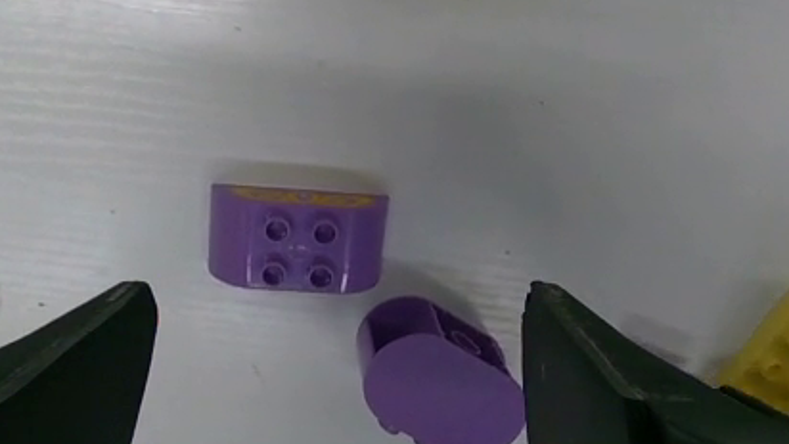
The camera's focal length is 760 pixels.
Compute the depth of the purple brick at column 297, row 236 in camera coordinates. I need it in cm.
25.1 centimeters
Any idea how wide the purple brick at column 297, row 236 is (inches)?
1.3 inches
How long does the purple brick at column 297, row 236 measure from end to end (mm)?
60 millimeters
